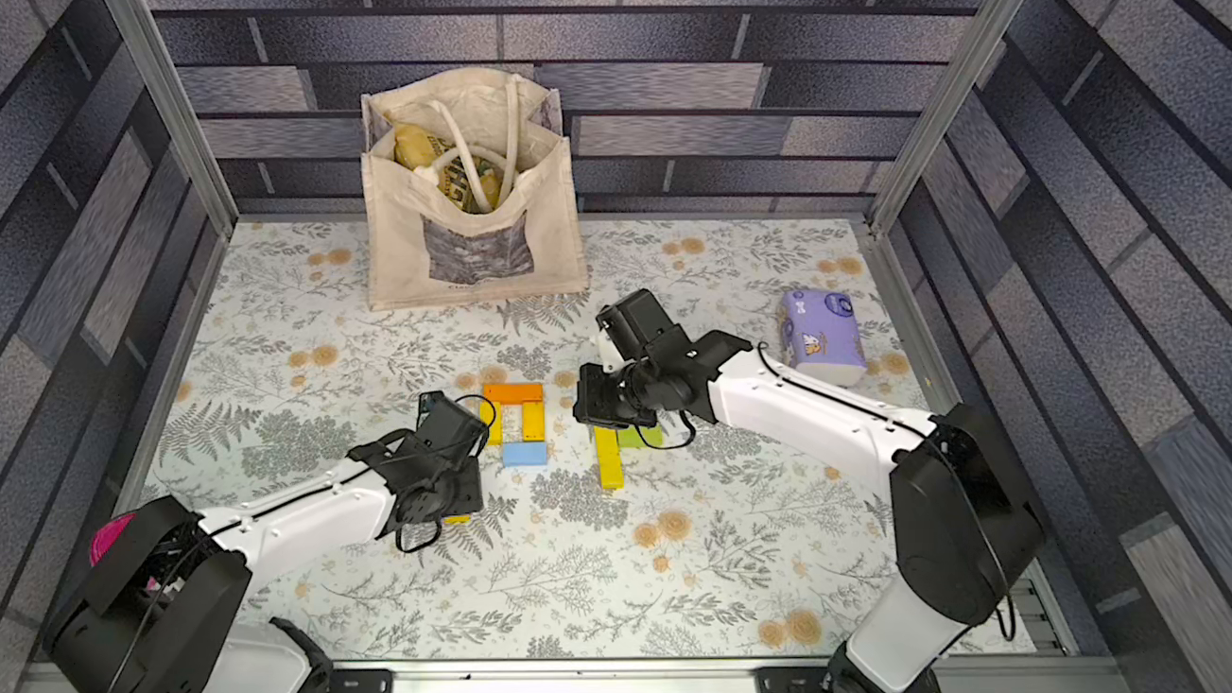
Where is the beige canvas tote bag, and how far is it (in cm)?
(471, 182), 97.5 cm
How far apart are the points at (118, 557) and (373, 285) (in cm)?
64.9
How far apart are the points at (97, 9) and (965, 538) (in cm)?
110.9
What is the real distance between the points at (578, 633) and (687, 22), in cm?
83.4
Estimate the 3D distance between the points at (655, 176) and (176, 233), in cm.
81.2
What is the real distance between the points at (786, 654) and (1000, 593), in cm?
39.1
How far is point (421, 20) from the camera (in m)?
0.991
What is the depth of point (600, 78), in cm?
106.9
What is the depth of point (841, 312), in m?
1.034
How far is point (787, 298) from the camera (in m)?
1.075
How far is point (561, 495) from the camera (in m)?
0.911
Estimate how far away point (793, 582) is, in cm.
84.3
